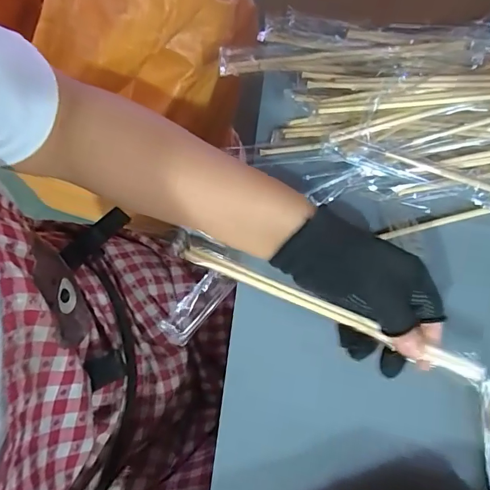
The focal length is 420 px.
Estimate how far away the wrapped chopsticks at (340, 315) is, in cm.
32.4
